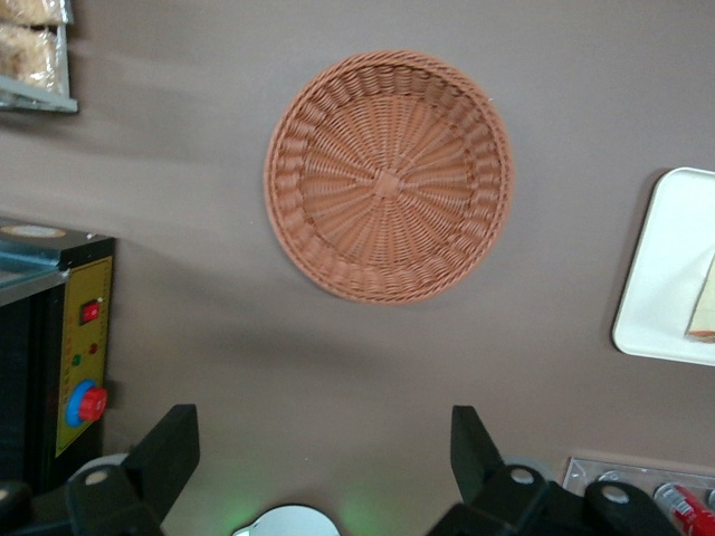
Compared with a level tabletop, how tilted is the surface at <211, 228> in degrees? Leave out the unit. 0
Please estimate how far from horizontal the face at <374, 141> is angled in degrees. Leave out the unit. 1
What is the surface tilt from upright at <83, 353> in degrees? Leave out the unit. 3
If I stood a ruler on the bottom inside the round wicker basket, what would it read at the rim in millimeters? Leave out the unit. 45
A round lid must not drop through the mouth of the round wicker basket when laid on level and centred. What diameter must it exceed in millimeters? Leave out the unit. 276
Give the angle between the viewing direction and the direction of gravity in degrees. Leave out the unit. 11
